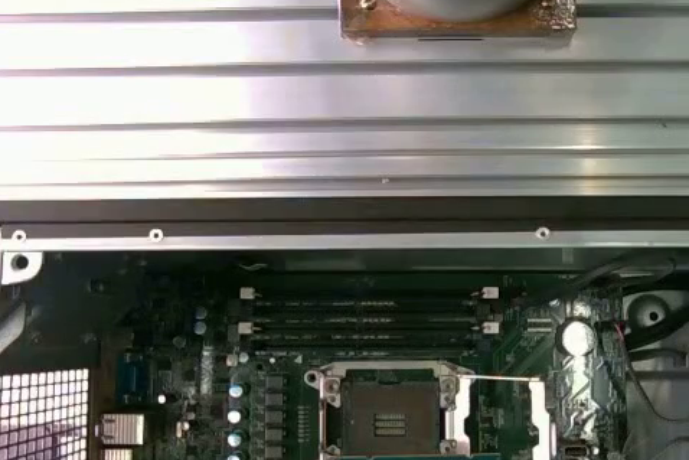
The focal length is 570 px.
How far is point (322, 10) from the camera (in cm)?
39.0
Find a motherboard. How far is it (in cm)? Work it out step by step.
Pixel: (258, 377)
Edge pixels: (99, 430), (624, 419)
Span in the image = sqrt((624 - 99)^2 + (430 - 419)^2) = 525 px
True span: about 30.3 cm
Depth = focal length * true span / span in the image = 570 * 30.3 / 525 = 32.9 cm
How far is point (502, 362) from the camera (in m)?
0.346
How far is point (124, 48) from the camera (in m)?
0.386
